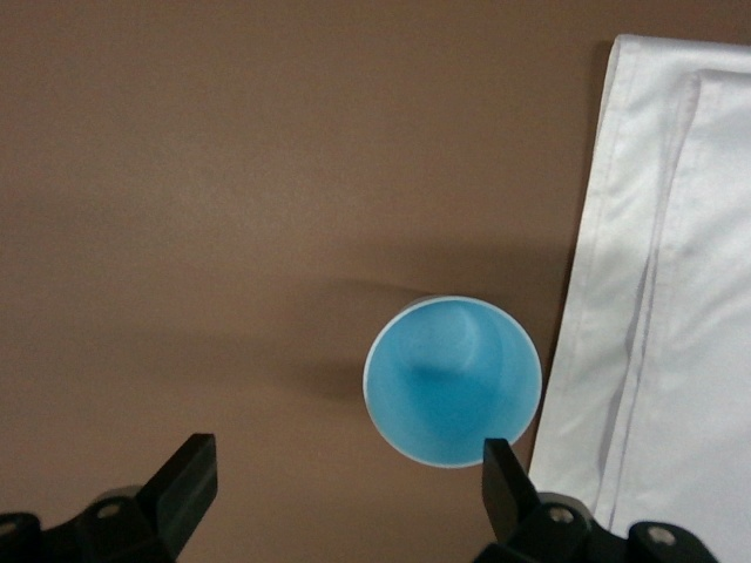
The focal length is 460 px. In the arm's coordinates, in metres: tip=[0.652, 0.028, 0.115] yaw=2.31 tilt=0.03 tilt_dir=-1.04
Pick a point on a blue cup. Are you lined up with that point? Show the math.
Blue cup: at (452, 380)
Where the gripper would land: (369, 372)
Gap right in the picture ≈ 0.051 m
Gap up in the picture ≈ -0.005 m
Picture right, in the arm's axes = (cos(yaw), sin(yaw)) = (cos(2.31), sin(2.31)) = (-0.674, 0.739)
Picture up, in the arm's axes = (-sin(yaw), cos(yaw)) = (-0.739, -0.674)
Move = gap right × picture right + gap up × picture up = 0.051 × (-0.674, 0.739) + (-0.005) × (-0.739, -0.674) = (-0.031, 0.041) m
New position = tip + move = (0.652, 0.028) + (-0.031, 0.041) = (0.621, 0.069) m
Distance to move = √((-0.031)² + 0.041²) = 0.051 m
Lined up (within 0.02 m)? 0.051 ≥ 0.02, so no
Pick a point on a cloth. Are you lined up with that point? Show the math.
Cloth: at (645, 433)
Where the gripper would land: (369, 372)
Gap right in the picture ≈ 0.170 m
Gap up in the picture ≈ -0.040 m
Picture right, in the arm's axes = (cos(yaw), sin(yaw)) = (cos(2.31), sin(2.31)) = (-0.674, 0.739)
Picture up, in the arm's axes = (-sin(yaw), cos(yaw)) = (-0.739, -0.674)
Move = gap right × picture right + gap up × picture up = 0.170 × (-0.674, 0.739) + (-0.040) × (-0.739, -0.674) = (-0.085, 0.153) m
New position = tip + move = (0.652, 0.028) + (-0.085, 0.153) = (0.567, 0.181) m
Distance to move = √((-0.085)² + 0.153²) = 0.175 m
Lined up (within 0.02 m)? 0.175 ≥ 0.02, so no
